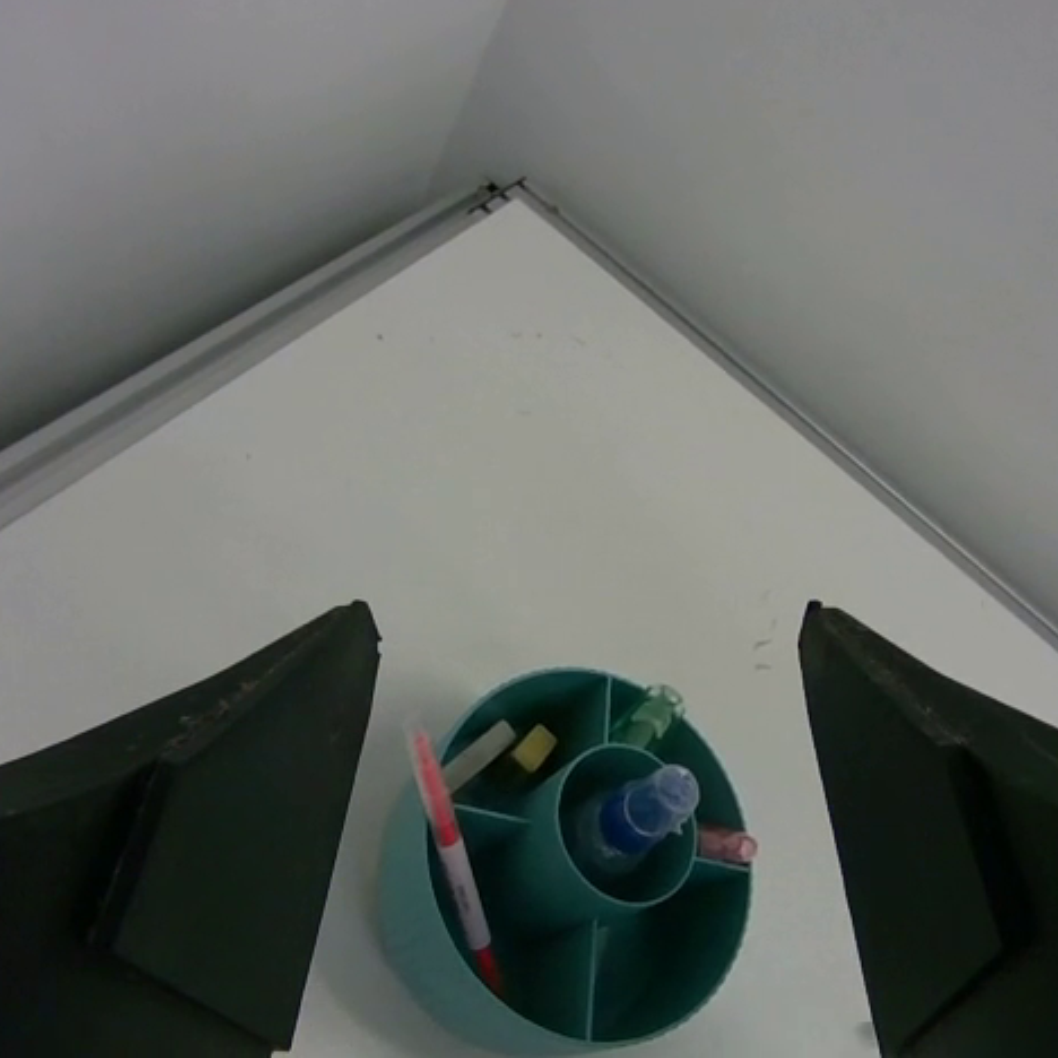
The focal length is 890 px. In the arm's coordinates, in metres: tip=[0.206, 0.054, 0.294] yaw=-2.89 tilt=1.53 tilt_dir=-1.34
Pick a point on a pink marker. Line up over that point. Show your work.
Pink marker: pixel (432, 792)
Where the gripper would land: (246, 958)
Gap right in the image ≈ 0.036 m
Gap up in the image ≈ 0.041 m
Image right, in the arm's axes = (cos(yaw), sin(yaw)) = (cos(-2.89), sin(-2.89)) = (-0.969, -0.249)
Image up, in the arm's axes = (-sin(yaw), cos(yaw)) = (0.249, -0.969)
Move = gap right × image right + gap up × image up = 0.036 × (-0.969, -0.249) + 0.041 × (0.249, -0.969) = (-0.025, -0.049) m
Target = tip + move = (0.206, 0.054) + (-0.025, -0.049) = (0.181, 0.005) m
Distance to move = √((-0.025)² + (-0.049)²) = 0.055 m
Lined up to begin with (within 0.02 m)? 0.055 ≥ 0.02, so no
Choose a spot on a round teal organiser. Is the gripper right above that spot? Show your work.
Round teal organiser: pixel (584, 932)
Where the gripper would land: (246, 958)
Gap right in the image ≈ 0.109 m
Gap up in the image ≈ 0.005 m
Image right, in the arm's axes = (cos(yaw), sin(yaw)) = (cos(-2.89), sin(-2.89)) = (-0.969, -0.249)
Image up, in the arm's axes = (-sin(yaw), cos(yaw)) = (0.249, -0.969)
Move = gap right × image right + gap up × image up = 0.109 × (-0.969, -0.249) + 0.005 × (0.249, -0.969) = (-0.104, -0.032) m
Target = tip + move = (0.206, 0.054) + (-0.104, -0.032) = (0.102, 0.022) m
Distance to move = √((-0.104)² + (-0.032)²) = 0.109 m
Lined up (within 0.02 m)? 0.109 ≥ 0.02, so no
